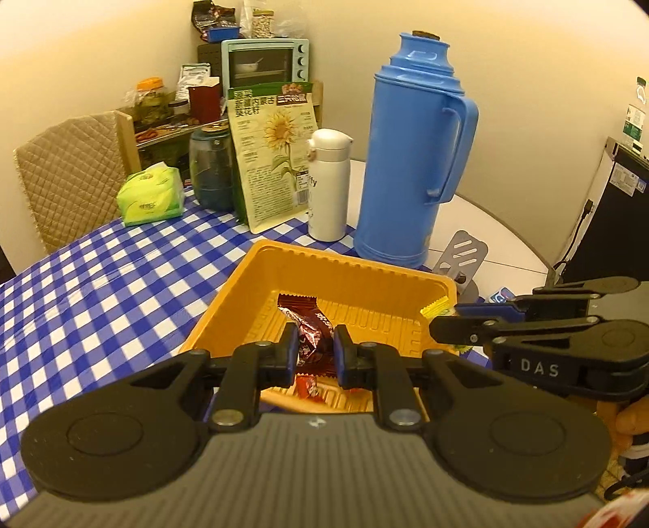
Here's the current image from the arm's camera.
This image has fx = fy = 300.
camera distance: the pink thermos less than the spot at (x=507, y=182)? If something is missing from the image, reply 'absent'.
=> absent
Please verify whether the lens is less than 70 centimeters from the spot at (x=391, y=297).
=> yep
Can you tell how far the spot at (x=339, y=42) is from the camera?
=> approximately 110.1 centimeters
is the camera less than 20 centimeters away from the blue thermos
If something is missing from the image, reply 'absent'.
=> nope
